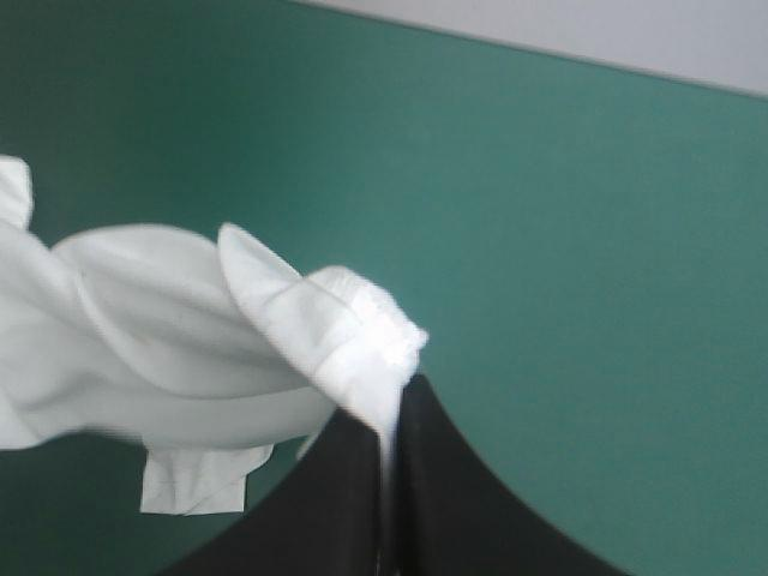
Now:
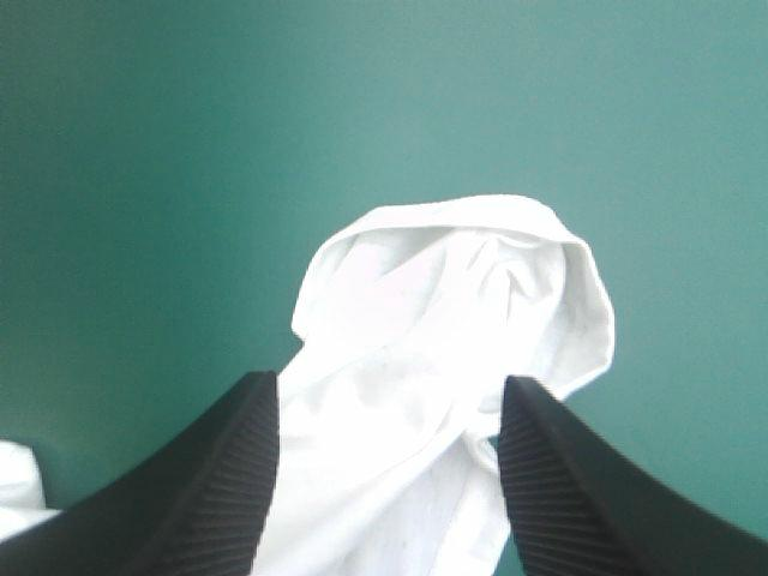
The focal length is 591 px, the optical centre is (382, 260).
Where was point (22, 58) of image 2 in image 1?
[267, 209]
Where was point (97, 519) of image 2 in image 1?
on the gripper
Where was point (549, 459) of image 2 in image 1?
on the gripper
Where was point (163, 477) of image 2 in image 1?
on the gripper
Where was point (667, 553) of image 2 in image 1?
on the gripper
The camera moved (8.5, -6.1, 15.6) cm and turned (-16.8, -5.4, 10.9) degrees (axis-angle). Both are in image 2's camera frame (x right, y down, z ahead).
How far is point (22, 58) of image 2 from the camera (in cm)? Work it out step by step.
Same point in image 1: (267, 209)
Lens distortion: small
Corrected for the turn = (267, 209) rotated by (16.8, 5.4, -10.9) degrees = (293, 47)
Shift in x = 293 - 22 = 271 px
Pixels from centre = 293 - 382 = -89 px
Depth = (focal length * move right - pixels from centre * move ahead) / shift = (591 * 8.5 - (-89) * 15.6) / 271 = (5023.5 - (-1388.4)) / 271 = 6411.9 / 271 = 23.7 cm
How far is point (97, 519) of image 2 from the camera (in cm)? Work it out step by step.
Same point in image 1: it moves with the camera, so can't triangulate
Estimated depth ≈ 6.9 cm
